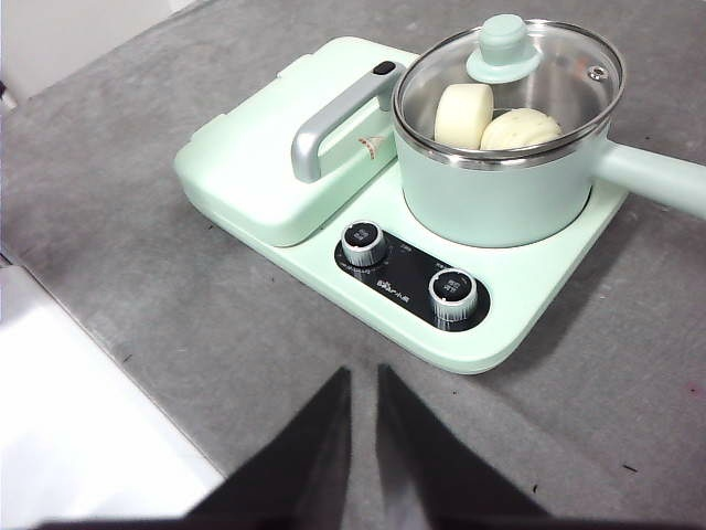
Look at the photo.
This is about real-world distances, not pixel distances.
Input: I'd like to know the distance between the spot at x=168, y=49 and the spot at x=327, y=118.
Output: Around 54.8 cm.
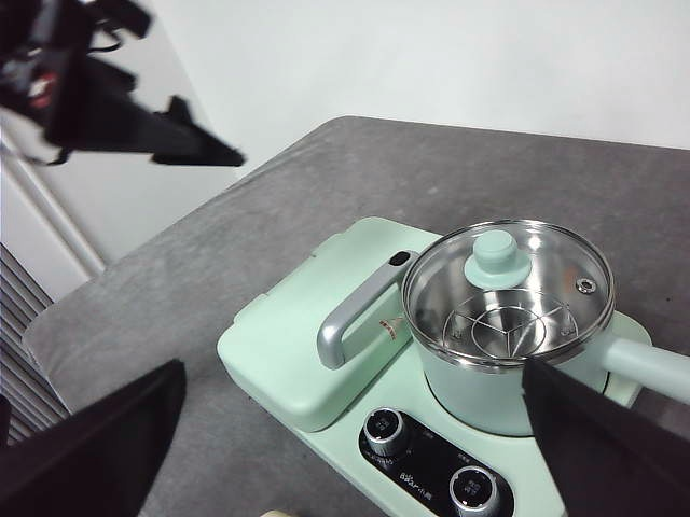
Input: I'd like to know the distance between the spot at x=474, y=389 and the spot at x=66, y=441.
Output: Around 31.3 cm.
